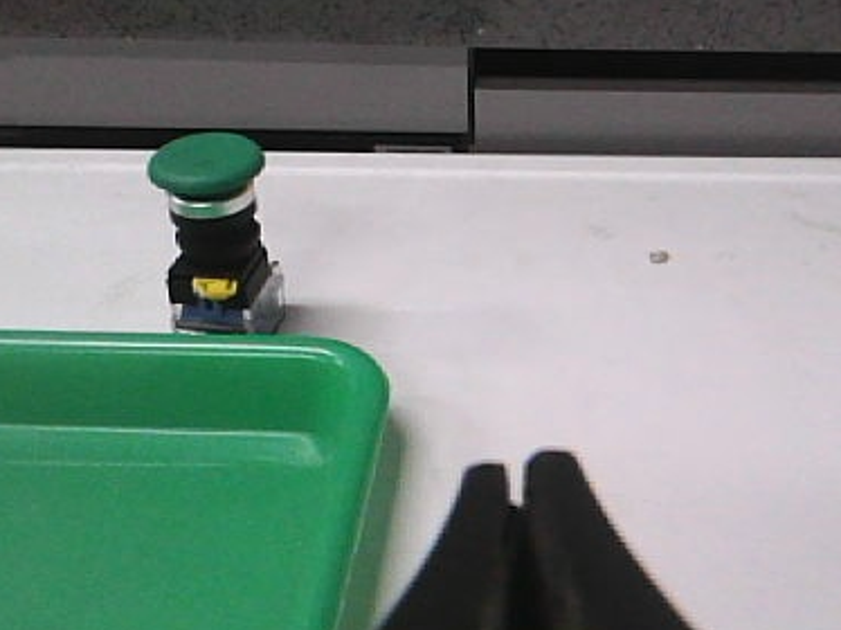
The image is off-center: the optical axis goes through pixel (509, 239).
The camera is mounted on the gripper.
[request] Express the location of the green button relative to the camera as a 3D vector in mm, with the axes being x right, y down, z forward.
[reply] (-104, -25, 372)
